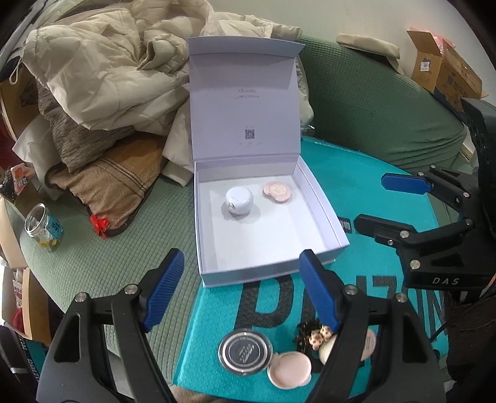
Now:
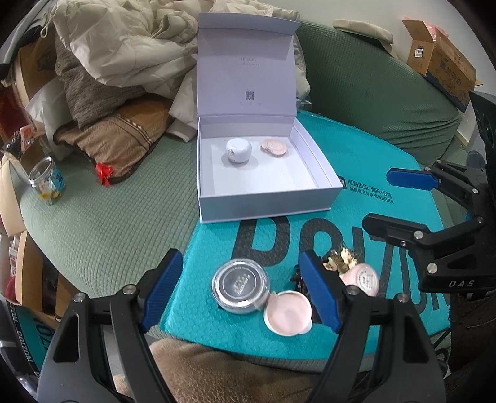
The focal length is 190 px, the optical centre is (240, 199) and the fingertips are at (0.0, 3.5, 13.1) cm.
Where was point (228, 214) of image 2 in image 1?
[230, 281]
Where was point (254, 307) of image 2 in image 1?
[259, 369]
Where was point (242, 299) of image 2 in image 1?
[247, 367]
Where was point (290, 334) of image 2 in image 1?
[292, 387]
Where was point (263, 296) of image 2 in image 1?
[267, 362]
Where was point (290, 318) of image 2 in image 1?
[291, 374]
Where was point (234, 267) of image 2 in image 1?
[238, 338]
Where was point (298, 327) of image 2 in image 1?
[299, 380]
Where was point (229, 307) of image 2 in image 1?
[236, 371]
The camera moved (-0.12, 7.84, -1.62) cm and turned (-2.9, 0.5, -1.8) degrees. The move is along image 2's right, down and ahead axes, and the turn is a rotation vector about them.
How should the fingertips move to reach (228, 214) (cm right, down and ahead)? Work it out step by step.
Same point in image 1: (230, 281)
Lens distortion: too large to triangulate
Depth by eye ≈ 26.6 cm
Right of the camera = (x - centre x) × depth / focal length = (228 - 240) × 26.6 / 190 = -1.7 cm
Down from the camera = (y - centre y) × depth / focal length = (214 - 199) × 26.6 / 190 = 2.1 cm
Offset = (right, down, depth) - fingertips = (-1.7, 2.1, 26.6) - (0.0, 3.5, 13.1) = (-1.7, -1.4, 13.5) cm
If I closed now, would that point be between the fingertips? no
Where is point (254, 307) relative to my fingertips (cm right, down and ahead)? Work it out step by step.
Same point in image 1: (259, 369)
Lens distortion: too large to triangulate
Depth by eye ≈ 17.8 cm
Right of the camera ≈ 1.6 cm
Down from the camera ≈ 11.4 cm
Offset = (right, down, depth) - fingertips = (1.6, 11.4, 17.8) - (0.0, 3.5, 13.1) = (1.6, 7.9, 4.7) cm
If I closed now, would that point be between the fingertips? no
